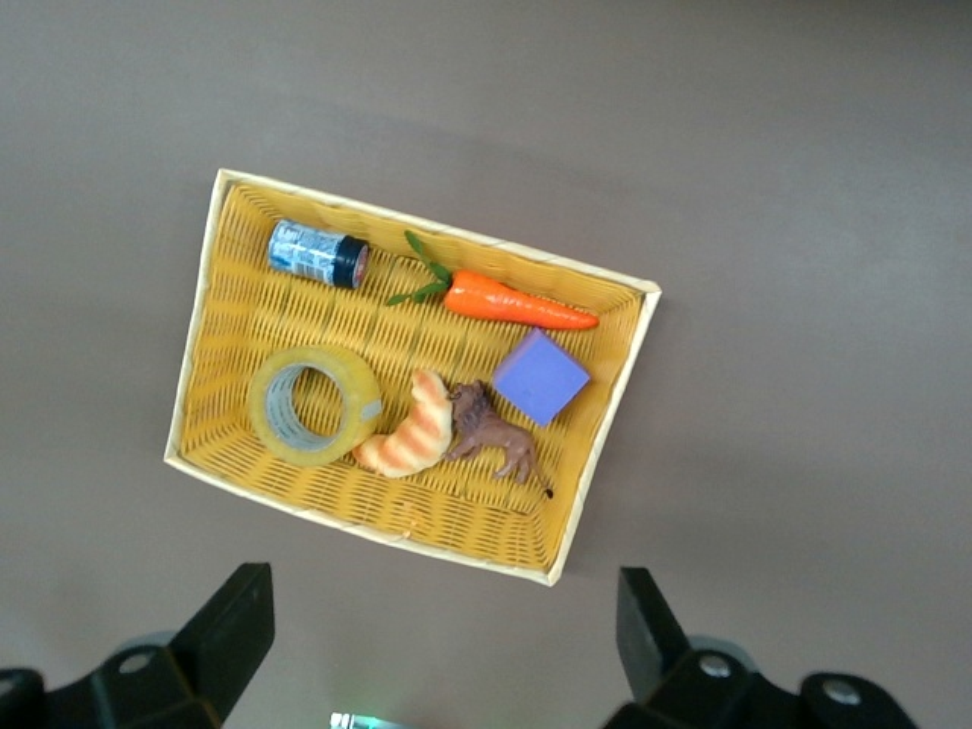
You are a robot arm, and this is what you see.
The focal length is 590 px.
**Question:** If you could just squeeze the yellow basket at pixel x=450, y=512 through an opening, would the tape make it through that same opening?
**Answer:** Yes

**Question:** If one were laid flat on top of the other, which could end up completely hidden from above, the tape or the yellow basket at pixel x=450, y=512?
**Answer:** The tape

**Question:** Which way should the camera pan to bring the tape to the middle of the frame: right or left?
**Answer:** Left

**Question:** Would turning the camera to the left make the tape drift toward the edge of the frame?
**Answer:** No

